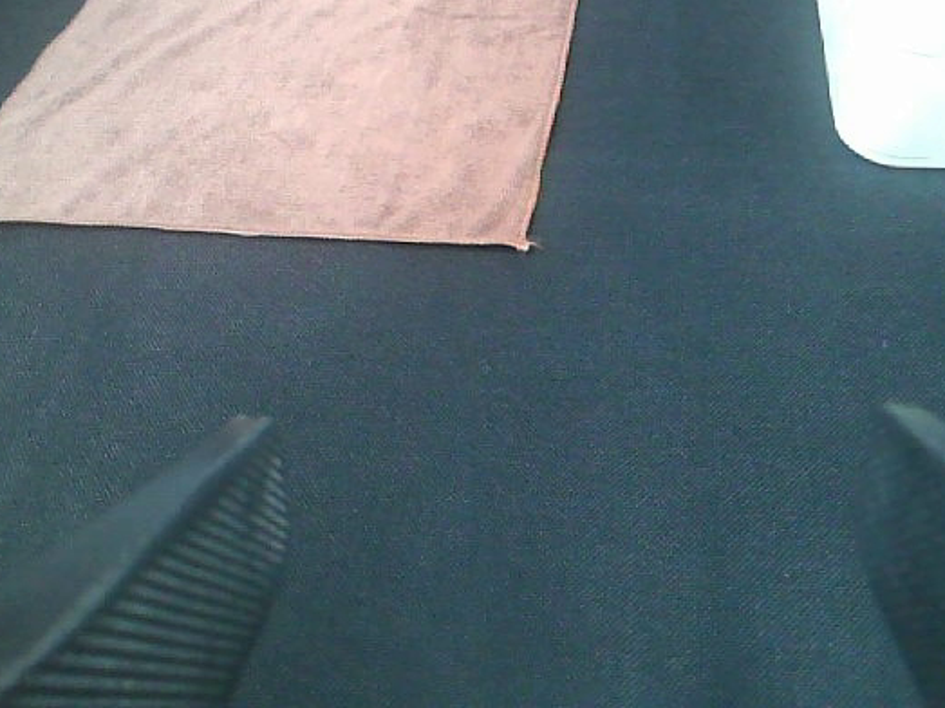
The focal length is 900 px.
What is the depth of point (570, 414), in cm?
38.8
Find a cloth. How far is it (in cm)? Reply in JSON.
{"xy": [290, 65], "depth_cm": 54.2}
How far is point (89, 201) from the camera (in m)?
0.481
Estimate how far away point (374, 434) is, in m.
0.387
